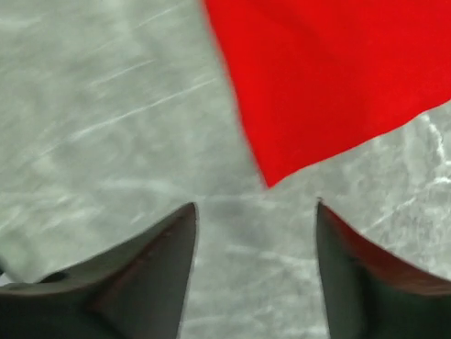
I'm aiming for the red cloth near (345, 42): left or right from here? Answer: Right
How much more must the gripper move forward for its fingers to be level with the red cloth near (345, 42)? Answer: Approximately 0.118 m
